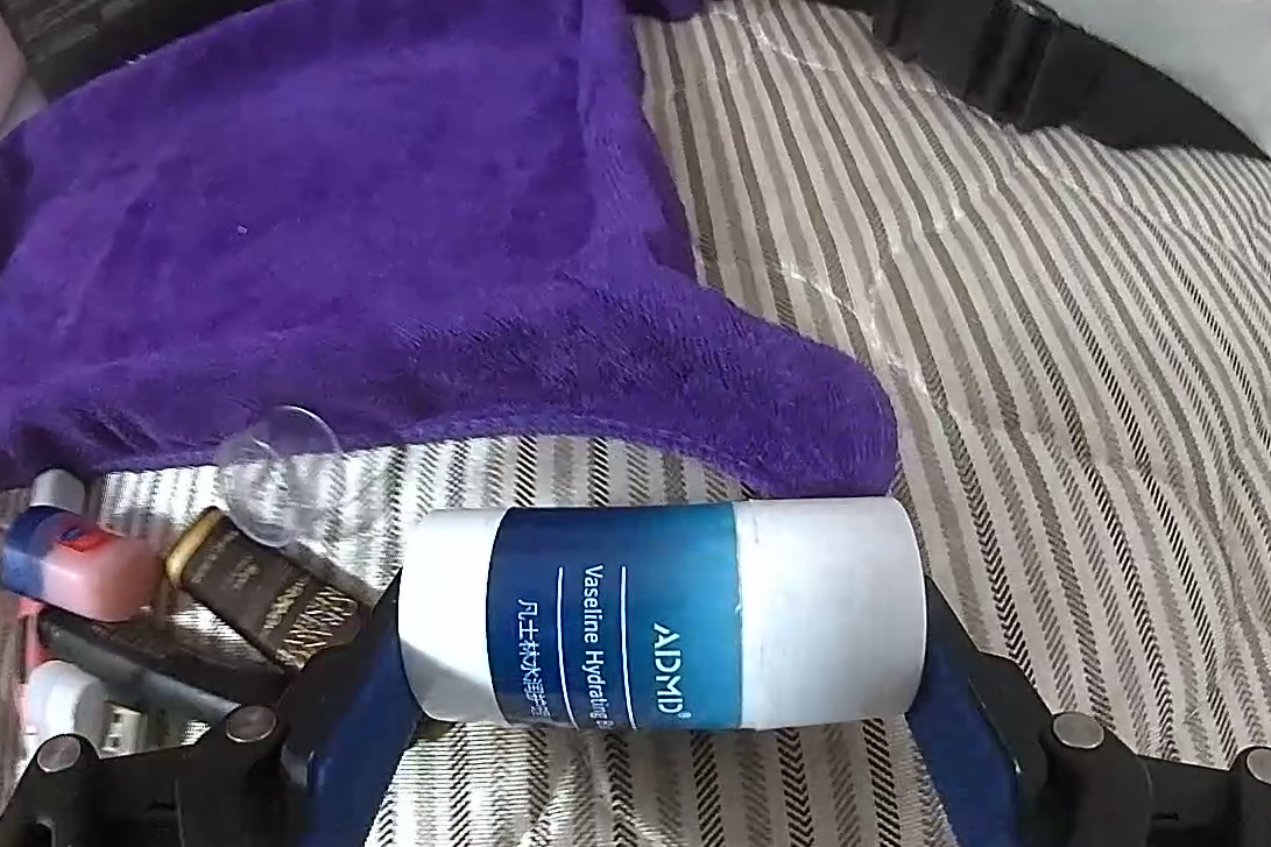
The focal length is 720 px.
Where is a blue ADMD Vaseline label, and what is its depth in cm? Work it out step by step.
Location: (615, 609)
Endpoints: (487, 622), (740, 616)
Size in the image = sqrt((740 - 487)^2 + (622 - 616)^2) = 253 px
Physical size ≈ 3.5 cm
Depth = focal length * physical size / size in the image = 720 * 3.5 / 253 = 10.0 cm
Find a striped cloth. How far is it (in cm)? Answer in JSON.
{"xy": [1211, 473], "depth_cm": 14.0}
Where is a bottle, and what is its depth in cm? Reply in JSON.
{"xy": [725, 614], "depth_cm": 9.3}
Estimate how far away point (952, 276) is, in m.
0.179
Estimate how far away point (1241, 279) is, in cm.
17.3
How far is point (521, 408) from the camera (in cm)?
14.9
